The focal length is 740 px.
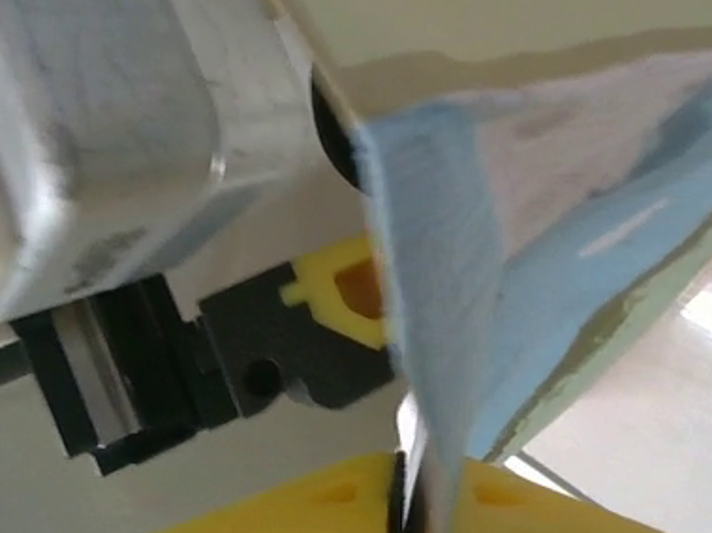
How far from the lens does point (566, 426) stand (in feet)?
1.187

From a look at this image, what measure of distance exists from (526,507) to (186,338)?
2.95 inches

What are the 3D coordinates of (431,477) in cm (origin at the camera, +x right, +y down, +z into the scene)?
(0.8, 2.1, 7.5)

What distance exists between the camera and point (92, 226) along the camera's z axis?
6.3cm

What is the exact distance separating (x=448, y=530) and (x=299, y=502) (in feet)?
0.053

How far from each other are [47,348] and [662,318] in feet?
0.865

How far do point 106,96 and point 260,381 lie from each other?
7.3 cm

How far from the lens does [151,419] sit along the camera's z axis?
12.5 cm

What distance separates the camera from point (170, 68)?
0.061 meters

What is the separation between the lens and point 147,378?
0.127 meters

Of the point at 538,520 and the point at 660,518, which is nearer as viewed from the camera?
the point at 538,520

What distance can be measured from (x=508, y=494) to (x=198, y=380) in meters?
0.069

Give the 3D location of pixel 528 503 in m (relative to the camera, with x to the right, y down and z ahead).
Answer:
(0.018, 0.024, 0.077)

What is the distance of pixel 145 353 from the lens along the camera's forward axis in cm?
12.8

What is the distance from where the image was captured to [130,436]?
0.130 metres

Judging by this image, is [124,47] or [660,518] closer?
[124,47]

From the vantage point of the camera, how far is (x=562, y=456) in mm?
368

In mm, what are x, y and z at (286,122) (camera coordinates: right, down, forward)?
(-6, -13, 68)

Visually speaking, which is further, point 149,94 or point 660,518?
point 660,518

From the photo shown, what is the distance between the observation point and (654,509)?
340 mm

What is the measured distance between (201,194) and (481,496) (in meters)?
0.043
